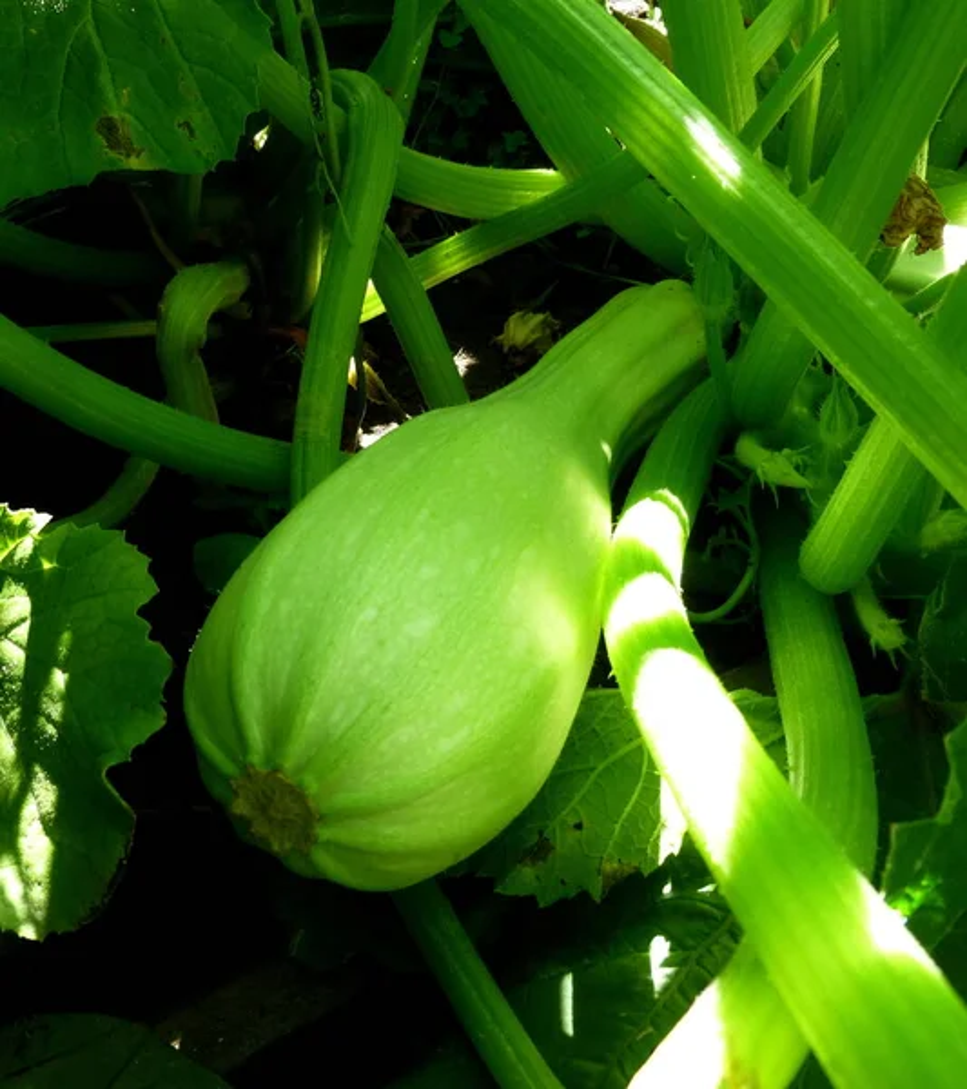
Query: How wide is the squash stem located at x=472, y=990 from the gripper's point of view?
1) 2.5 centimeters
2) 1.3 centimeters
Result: 2
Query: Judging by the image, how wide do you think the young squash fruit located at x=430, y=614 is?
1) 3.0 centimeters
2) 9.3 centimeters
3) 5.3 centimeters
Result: 2
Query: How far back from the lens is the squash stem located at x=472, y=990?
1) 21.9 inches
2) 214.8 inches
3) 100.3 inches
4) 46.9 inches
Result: 1
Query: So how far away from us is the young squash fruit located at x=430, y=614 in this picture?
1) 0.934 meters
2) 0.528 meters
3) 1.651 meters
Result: 2
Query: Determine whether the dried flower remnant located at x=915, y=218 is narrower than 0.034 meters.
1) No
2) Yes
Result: 2
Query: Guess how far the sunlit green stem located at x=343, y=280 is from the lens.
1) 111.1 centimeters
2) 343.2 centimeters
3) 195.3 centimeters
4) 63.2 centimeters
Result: 4
